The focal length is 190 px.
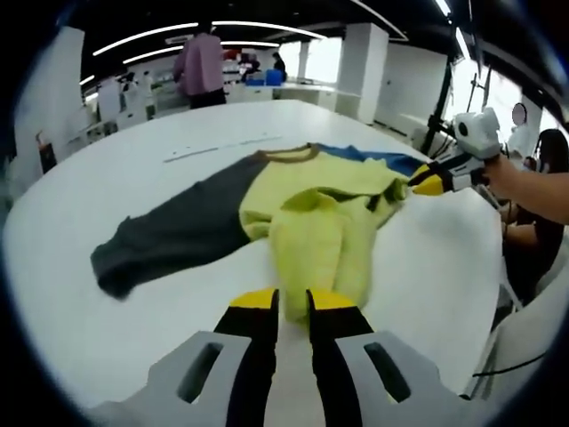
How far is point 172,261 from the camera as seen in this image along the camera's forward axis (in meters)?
0.157

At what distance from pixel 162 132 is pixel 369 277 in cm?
66.1

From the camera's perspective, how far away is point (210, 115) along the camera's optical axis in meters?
0.626

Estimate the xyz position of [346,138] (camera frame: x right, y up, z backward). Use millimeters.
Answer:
(155, 207, -499)

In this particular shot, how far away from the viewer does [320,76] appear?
439.8cm

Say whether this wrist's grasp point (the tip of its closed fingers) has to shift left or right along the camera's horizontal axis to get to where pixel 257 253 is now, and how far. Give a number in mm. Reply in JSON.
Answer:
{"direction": "left", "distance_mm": 33}

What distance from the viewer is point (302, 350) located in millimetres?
117

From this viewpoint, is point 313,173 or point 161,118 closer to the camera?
point 313,173

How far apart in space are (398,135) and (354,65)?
195.8 centimetres

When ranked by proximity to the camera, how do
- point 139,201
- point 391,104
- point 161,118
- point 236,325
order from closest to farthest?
1. point 236,325
2. point 139,201
3. point 161,118
4. point 391,104

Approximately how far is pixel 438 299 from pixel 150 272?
310mm

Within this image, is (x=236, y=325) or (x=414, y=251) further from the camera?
(x=414, y=251)

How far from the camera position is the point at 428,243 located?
212mm

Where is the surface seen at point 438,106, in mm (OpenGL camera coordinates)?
(617, 441, -522)

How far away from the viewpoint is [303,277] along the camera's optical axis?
0.454 feet

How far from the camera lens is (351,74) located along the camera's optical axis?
10.712 feet

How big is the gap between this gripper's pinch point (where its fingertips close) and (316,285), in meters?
0.025

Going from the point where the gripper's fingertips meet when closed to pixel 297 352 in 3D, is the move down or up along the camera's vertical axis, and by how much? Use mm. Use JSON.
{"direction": "down", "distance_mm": 58}

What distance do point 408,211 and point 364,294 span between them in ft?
0.598

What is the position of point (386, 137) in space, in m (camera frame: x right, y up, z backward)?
(0.345, 0.269, -0.596)

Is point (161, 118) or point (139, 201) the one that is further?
point (161, 118)

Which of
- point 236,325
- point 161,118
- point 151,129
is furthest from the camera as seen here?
point 161,118

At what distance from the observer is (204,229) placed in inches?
7.67

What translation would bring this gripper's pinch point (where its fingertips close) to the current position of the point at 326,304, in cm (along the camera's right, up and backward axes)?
(2.1, 0.1, 3.5)

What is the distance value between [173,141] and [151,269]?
39.0cm

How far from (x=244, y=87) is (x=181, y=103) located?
779mm

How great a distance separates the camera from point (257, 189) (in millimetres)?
262
